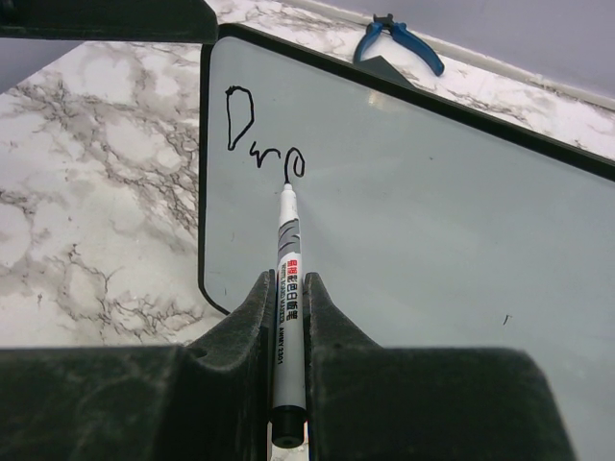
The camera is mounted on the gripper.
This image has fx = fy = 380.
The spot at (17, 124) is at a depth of forty-three centimetres.
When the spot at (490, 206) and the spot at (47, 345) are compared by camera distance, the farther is the spot at (47, 345).
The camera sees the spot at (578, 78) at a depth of fifty-one centimetres.
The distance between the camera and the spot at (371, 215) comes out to nineteen centimetres.
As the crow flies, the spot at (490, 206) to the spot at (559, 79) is forty-nine centimetres.
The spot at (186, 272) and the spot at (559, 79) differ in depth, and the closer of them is the spot at (186, 272).
